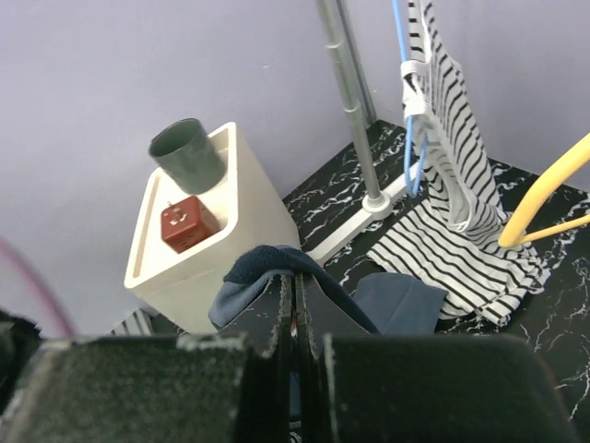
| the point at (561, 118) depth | 55 centimeters. |
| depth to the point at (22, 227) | 61 centimeters. |
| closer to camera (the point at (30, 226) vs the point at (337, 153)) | The point at (30, 226). |
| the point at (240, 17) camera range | 65 centimeters. |
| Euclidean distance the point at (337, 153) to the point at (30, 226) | 66 centimeters. |
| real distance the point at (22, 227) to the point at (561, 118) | 90 centimeters. |
